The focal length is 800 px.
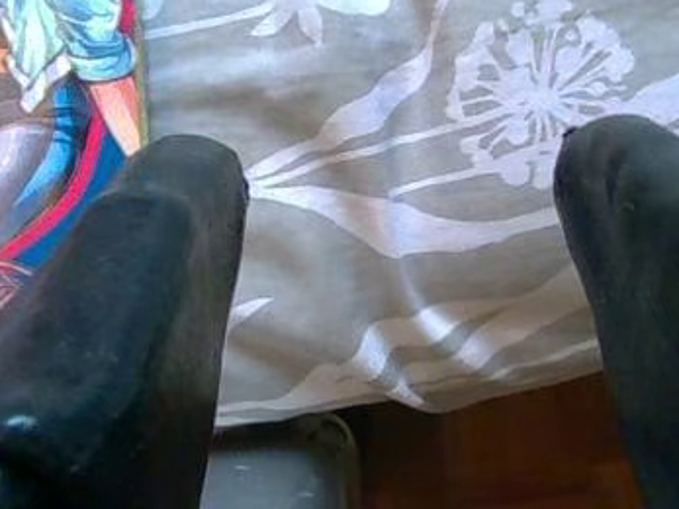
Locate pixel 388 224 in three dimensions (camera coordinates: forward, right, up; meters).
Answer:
(0.260, 0.016, 0.010)

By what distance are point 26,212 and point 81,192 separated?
0.057 ft

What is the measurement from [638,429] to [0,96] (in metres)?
0.217

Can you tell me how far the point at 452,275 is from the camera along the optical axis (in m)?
0.270

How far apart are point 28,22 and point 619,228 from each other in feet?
0.688

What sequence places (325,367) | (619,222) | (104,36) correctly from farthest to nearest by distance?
(325,367)
(104,36)
(619,222)

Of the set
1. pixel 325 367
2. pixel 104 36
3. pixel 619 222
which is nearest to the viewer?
pixel 619 222

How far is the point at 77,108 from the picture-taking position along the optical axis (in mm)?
239

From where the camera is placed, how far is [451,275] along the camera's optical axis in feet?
0.885

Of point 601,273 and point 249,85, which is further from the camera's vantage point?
point 249,85

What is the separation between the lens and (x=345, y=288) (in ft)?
0.884

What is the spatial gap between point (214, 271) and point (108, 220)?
13 mm

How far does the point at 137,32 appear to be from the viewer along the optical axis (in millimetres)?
242

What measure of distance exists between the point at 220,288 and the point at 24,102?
0.594 feet

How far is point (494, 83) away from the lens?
0.246m

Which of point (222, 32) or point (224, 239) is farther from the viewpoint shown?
point (222, 32)

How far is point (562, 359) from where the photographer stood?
0.282m

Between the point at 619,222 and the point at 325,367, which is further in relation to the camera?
the point at 325,367

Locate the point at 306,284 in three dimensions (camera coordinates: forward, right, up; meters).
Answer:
(0.267, -0.011, -0.010)

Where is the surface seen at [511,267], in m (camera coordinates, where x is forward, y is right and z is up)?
(0.269, 0.059, -0.004)

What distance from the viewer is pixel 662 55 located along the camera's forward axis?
242 mm

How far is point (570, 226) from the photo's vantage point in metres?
0.099

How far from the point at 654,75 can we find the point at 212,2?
0.142 meters
